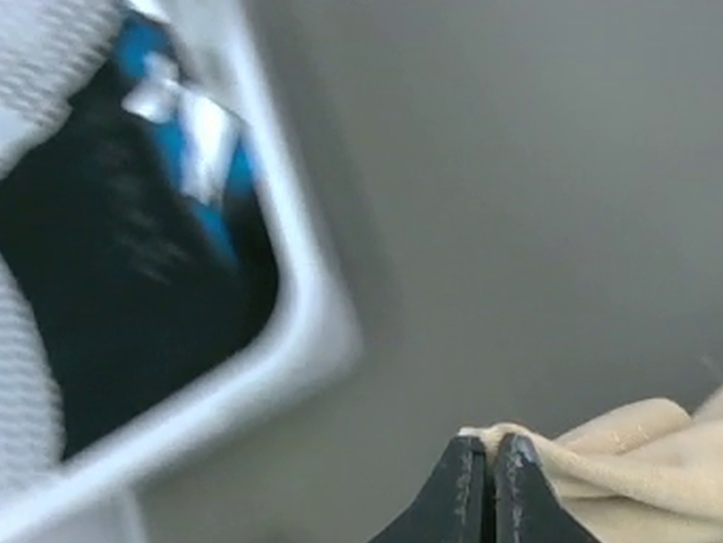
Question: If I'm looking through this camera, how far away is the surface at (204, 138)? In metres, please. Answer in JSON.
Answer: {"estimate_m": 0.413}

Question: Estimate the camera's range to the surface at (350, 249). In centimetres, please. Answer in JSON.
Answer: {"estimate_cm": 46.3}

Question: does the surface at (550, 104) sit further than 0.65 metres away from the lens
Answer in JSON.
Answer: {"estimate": false}

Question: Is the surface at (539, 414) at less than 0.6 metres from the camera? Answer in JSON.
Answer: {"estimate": true}

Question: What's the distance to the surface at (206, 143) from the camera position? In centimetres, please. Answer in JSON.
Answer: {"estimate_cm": 41.2}

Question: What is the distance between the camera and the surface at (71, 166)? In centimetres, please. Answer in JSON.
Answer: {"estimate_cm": 53.4}

